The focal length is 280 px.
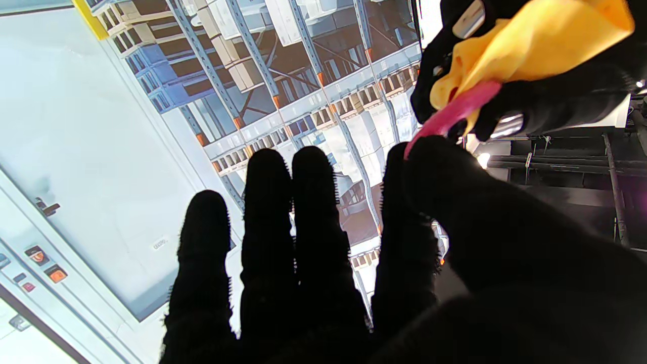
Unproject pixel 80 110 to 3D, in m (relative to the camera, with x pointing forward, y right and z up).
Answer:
(0.334, -0.298, 0.087)

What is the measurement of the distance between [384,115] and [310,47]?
1.013 ft

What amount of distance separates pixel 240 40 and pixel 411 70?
62.7 centimetres

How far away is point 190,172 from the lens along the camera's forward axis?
0.42m

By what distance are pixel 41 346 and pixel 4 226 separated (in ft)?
0.47

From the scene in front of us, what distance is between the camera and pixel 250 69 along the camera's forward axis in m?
0.50

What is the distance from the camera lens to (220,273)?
0.362 ft

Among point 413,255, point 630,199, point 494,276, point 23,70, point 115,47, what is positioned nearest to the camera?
point 494,276

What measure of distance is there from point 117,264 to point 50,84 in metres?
0.23

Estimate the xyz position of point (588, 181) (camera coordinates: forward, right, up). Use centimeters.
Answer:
(391.4, 381.6, 0.2)

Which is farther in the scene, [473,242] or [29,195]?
[29,195]

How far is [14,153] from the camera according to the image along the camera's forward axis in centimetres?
29.6

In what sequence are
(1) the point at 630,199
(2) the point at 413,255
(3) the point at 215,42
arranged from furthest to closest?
1. (1) the point at 630,199
2. (3) the point at 215,42
3. (2) the point at 413,255

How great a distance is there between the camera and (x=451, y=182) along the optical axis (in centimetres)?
7.2

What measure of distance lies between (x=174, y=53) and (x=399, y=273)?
453 mm

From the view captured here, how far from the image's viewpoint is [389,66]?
825mm

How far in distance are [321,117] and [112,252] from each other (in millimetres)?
446

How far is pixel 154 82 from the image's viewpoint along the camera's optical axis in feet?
1.28

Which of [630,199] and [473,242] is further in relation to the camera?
[630,199]

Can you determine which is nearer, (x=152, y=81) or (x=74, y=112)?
(x=74, y=112)

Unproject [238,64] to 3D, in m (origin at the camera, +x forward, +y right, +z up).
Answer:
(0.482, -0.148, 0.205)

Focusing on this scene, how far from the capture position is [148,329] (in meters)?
0.39

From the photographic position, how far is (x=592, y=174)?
154.55 inches
